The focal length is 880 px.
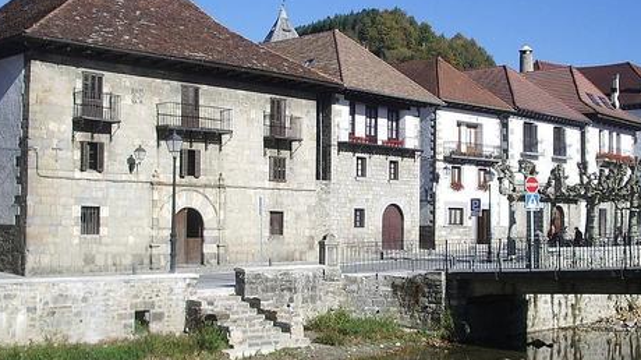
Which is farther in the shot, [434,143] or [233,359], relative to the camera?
[434,143]

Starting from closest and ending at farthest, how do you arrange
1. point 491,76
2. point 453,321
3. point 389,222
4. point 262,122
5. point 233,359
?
point 233,359 < point 453,321 < point 262,122 < point 389,222 < point 491,76

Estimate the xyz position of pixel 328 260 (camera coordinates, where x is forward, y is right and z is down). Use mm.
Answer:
(27350, 241, 2497)

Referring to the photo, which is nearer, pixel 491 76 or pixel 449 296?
pixel 449 296

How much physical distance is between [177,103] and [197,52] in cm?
199

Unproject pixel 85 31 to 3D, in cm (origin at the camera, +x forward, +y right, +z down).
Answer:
(2868, -762, -482)

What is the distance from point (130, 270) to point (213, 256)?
3591 millimetres

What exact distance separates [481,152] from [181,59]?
64.4 ft

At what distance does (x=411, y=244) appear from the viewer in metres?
40.5

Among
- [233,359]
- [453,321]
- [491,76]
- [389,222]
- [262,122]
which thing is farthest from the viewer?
[491,76]

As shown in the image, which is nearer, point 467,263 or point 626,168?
point 467,263

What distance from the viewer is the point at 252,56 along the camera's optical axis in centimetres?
3350

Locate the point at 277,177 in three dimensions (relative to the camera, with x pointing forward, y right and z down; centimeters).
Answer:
(3461, -167, -8)

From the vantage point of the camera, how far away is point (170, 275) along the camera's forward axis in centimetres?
2307

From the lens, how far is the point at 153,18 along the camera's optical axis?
105ft

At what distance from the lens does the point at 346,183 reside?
1507 inches

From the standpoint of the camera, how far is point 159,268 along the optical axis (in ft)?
99.3

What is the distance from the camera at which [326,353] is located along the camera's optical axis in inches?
939

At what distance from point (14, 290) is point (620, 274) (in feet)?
53.3

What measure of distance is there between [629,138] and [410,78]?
19.2 meters

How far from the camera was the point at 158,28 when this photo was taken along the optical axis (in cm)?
3151

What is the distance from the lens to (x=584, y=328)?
33402mm

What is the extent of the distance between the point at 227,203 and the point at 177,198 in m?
2.12
